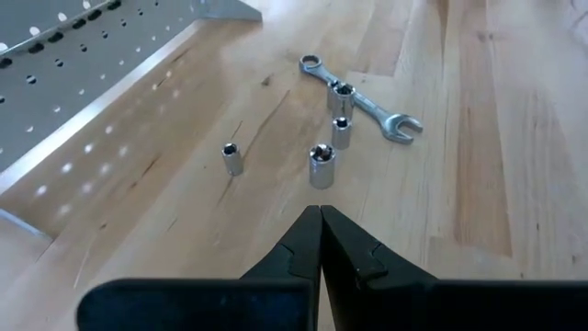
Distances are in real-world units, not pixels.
Point [297, 267] from point [211, 188], distance? No need to be exact. Spell it out.
six inches
Find the distance between point [288, 97] and the camera. No need to be exact. Spell it out.
eleven inches
Tell me the distance between the camera and point [273, 105]. No need to be exact. Spell it out.
ten inches
Point [25, 176] is how far from the camera? No need to be exact. Spell it out.
nine inches
In this picture, how far from the camera is point [157, 148]? No need to be exact. Spell it out.
nine inches
